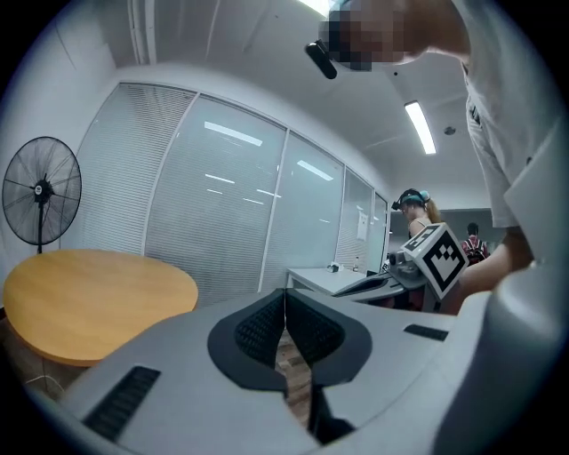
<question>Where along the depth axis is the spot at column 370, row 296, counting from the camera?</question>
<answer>14.0cm.</answer>
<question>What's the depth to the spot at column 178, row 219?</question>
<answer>92.7cm.</answer>
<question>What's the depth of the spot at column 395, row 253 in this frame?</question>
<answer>16.8cm.</answer>
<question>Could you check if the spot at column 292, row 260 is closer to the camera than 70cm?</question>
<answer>No.</answer>
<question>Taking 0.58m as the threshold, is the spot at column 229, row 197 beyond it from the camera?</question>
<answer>Yes.</answer>
